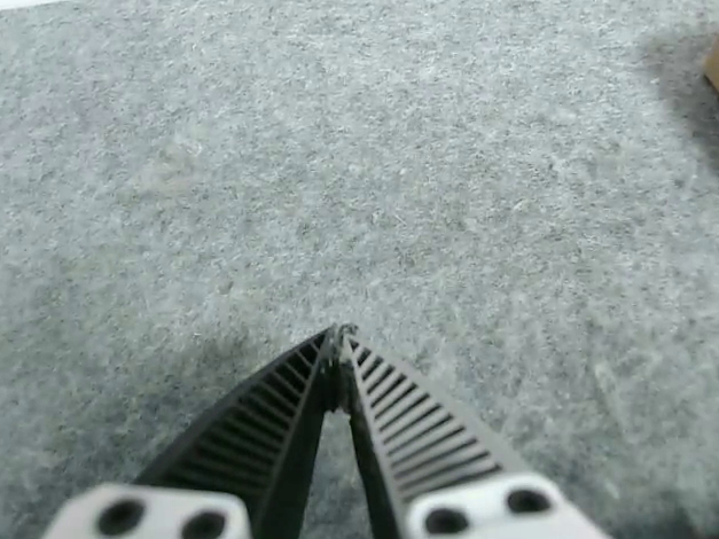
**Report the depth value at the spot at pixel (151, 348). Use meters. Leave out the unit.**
0.203

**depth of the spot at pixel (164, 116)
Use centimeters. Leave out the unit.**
27.6

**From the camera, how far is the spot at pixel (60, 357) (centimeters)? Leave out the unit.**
20.5

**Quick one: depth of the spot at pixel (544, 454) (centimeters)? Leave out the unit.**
16.8

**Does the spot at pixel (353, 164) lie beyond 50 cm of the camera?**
no

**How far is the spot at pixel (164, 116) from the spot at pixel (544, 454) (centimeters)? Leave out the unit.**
24.2

